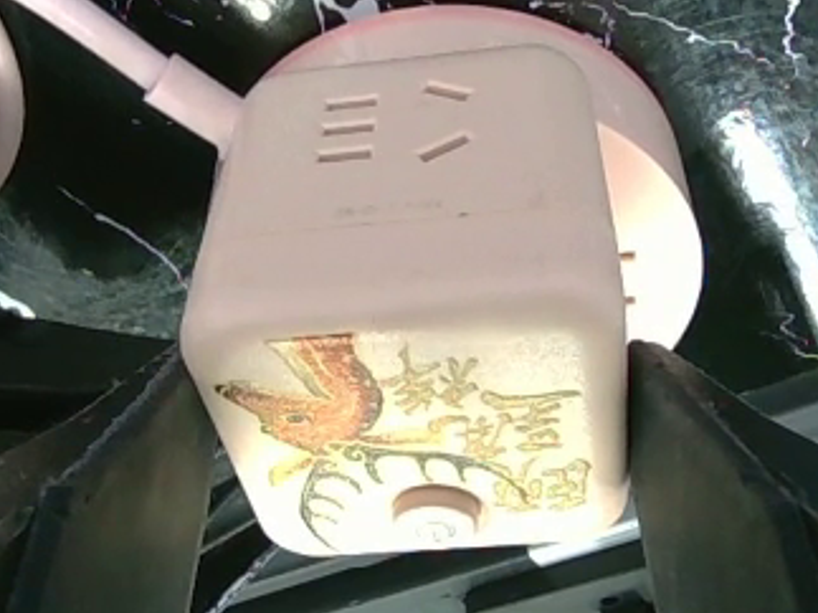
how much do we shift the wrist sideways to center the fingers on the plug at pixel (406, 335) 1 mm to the left
